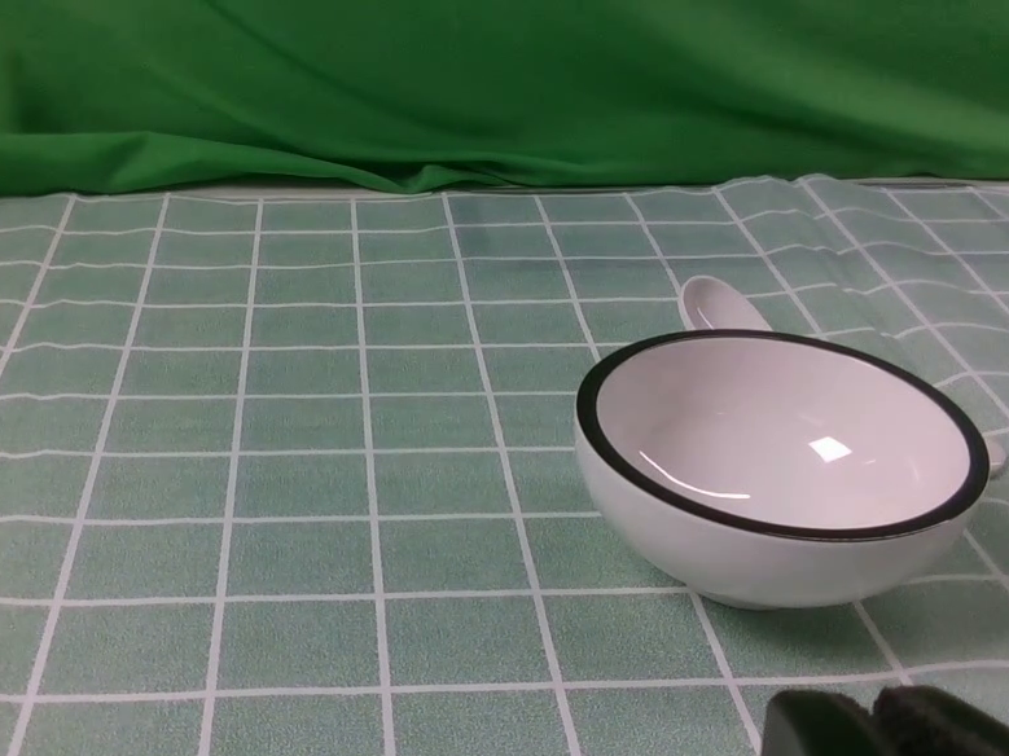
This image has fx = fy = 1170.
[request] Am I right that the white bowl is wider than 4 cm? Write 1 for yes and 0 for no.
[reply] 1
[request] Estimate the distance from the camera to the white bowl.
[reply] 36.4 cm
